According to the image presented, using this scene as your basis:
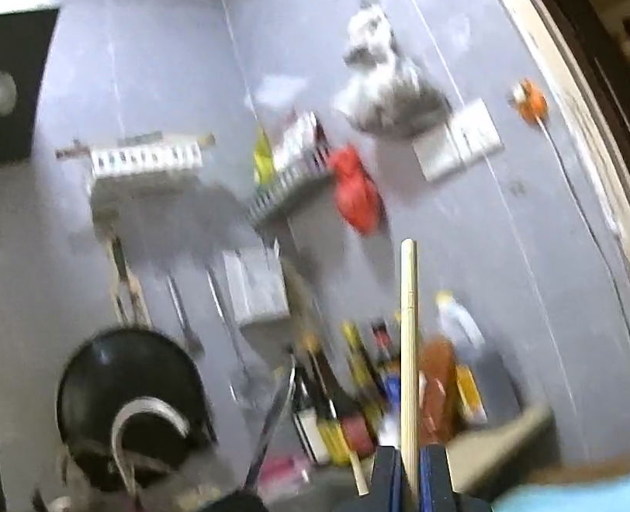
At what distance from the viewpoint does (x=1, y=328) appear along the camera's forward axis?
0.782 meters

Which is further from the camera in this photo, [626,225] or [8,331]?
[8,331]

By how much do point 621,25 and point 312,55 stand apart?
4.830 ft

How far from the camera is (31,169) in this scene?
36.09 inches

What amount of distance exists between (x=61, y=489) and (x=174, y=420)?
32.1cm

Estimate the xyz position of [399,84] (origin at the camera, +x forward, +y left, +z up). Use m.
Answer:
(0.807, -0.138, 0.310)

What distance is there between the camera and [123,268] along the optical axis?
3.119 feet

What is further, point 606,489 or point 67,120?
point 67,120

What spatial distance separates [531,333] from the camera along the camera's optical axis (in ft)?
2.476

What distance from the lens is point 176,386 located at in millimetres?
890

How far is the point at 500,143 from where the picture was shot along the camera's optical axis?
29.96 inches

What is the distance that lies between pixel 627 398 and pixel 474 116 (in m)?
0.549

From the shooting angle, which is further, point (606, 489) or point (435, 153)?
point (435, 153)

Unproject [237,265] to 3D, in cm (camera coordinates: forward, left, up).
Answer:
(105.0, 17.1, -1.8)

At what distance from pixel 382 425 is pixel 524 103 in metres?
0.616

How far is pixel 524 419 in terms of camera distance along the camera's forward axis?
0.721 meters

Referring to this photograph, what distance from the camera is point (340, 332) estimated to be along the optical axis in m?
1.111

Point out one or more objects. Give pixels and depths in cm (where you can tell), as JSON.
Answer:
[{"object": "thin wooden chopstick", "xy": [409, 345]}, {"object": "dark pan", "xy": [127, 384], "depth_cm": 82.7}, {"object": "spoon", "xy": [271, 431]}]
